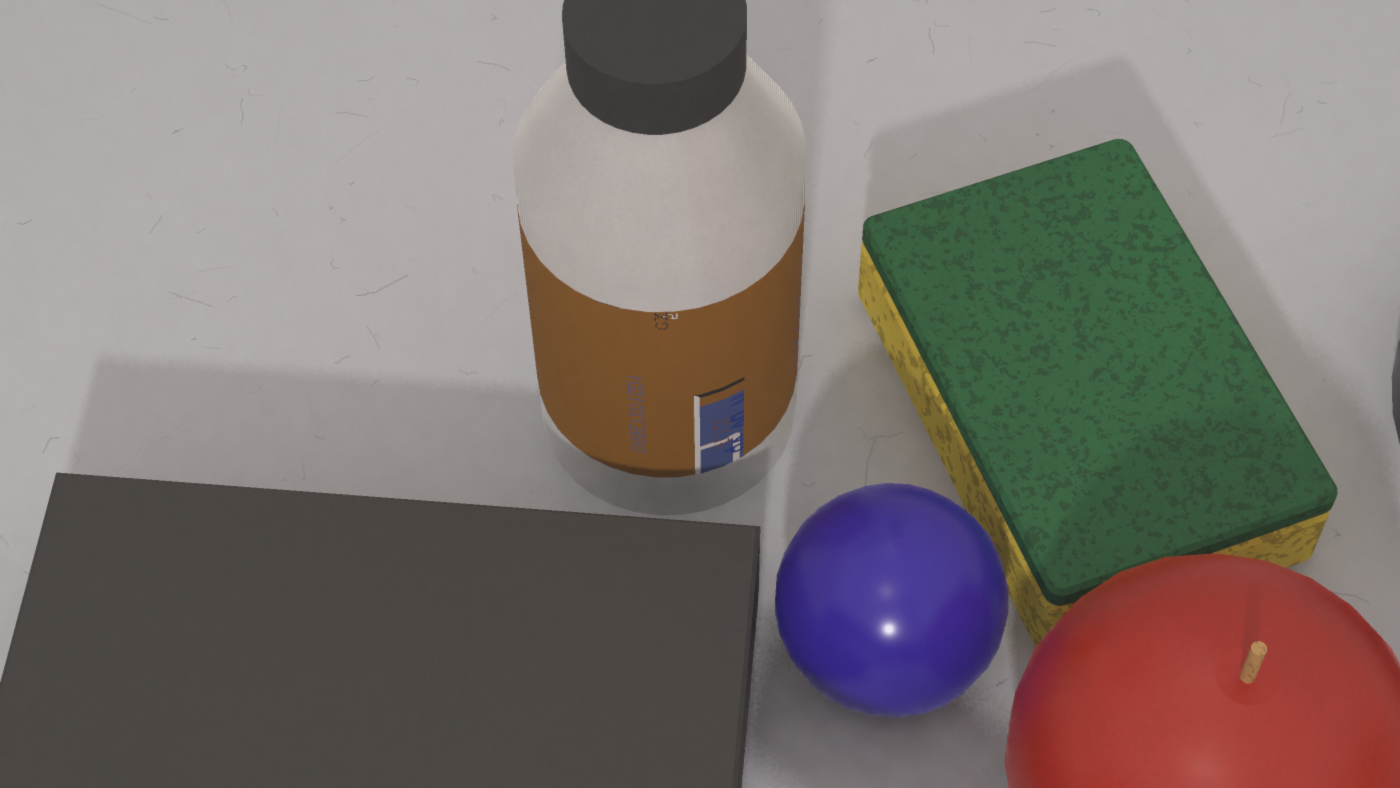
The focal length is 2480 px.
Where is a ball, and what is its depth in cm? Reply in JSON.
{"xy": [891, 600], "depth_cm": 43.4}
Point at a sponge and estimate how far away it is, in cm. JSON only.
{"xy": [1087, 379], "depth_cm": 47.5}
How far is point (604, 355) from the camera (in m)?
0.444
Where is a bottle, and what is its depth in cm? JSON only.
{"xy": [662, 253], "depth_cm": 41.7}
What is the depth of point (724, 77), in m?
0.400
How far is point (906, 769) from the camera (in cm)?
46.0
